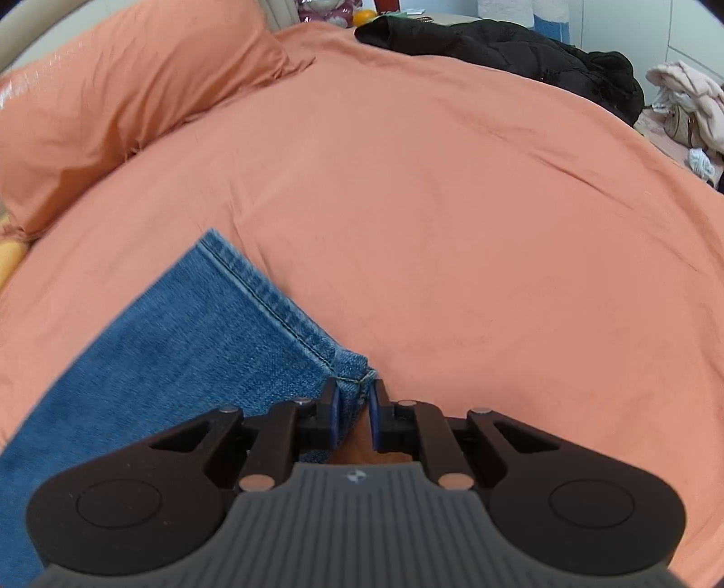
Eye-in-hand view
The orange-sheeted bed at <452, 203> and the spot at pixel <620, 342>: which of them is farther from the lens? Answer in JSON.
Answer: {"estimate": "orange-sheeted bed at <452, 203>"}
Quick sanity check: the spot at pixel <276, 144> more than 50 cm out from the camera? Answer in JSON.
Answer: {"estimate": false}
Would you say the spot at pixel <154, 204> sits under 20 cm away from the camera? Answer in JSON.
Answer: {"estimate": false}
